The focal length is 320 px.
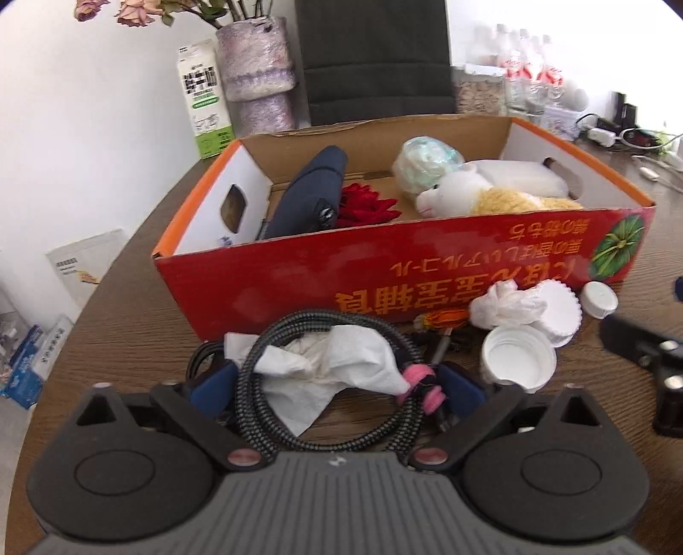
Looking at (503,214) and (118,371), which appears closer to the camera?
(503,214)

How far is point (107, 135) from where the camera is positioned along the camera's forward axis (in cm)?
56.5

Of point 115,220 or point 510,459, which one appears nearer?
point 510,459

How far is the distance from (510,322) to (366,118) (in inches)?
18.36

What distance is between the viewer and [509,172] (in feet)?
0.80

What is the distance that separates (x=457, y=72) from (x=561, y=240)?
0.46 m

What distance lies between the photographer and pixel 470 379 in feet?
0.36

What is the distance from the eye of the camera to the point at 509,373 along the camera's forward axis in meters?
0.14

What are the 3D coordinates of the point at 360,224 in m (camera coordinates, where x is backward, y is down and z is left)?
(-0.230, -0.045, -0.015)

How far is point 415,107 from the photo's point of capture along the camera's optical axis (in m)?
0.48

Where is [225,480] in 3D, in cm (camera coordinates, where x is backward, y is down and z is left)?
(-5.1, 3.8, 2.2)

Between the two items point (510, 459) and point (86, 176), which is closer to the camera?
point (510, 459)

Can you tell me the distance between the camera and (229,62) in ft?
1.38

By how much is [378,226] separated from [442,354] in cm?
7.5

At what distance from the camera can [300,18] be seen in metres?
0.38

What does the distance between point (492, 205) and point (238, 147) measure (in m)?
0.25

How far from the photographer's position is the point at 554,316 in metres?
0.15

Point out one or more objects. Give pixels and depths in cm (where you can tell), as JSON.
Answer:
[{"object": "cable", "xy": [324, 384]}, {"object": "bottles", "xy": [529, 68], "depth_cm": 45.9}]
